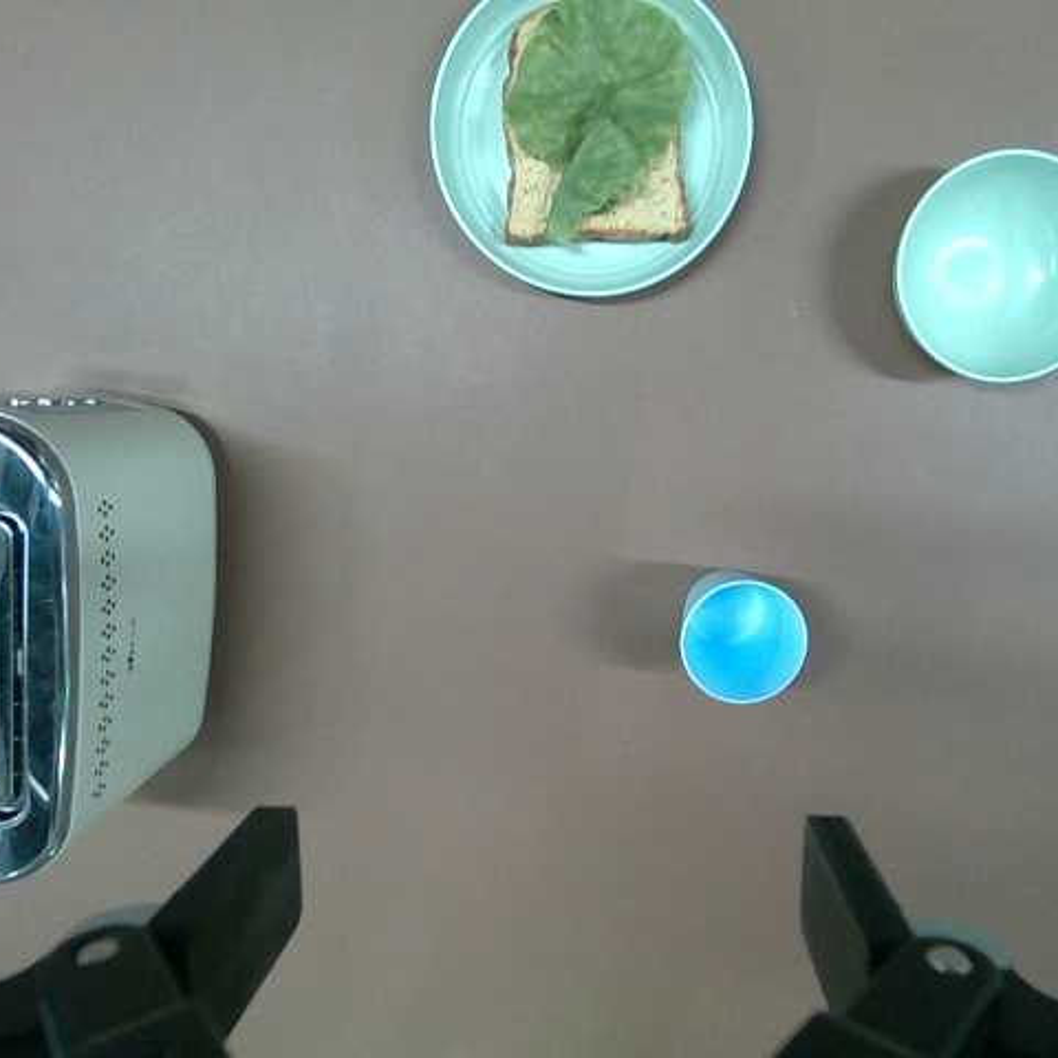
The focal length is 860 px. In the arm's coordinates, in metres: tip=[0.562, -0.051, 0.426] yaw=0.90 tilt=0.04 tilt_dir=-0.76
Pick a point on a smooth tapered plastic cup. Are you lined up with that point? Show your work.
Smooth tapered plastic cup: at (743, 640)
Spot straight below the gripper: (594, 547)
Gap right in the image ≈ 0.101 m
Gap up in the image ≈ -0.063 m
Image right, in the arm's axes = (cos(yaw), sin(yaw)) = (cos(0.90), sin(0.90)) = (0.622, 0.783)
Image up, in the arm's axes = (-sin(yaw), cos(yaw)) = (-0.783, 0.622)
Move = gap right × image right + gap up × image up = 0.101 × (0.622, 0.783) + (-0.063) × (-0.783, 0.622) = (0.112, 0.040) m
Target = tip + move = (0.562, -0.051) + (0.112, 0.040) = (0.674, -0.011) m
Length of the move = √(0.112² + 0.040²) = 0.119 m
Lined up (within 0.02 m)? 0.119 ≥ 0.02, so no
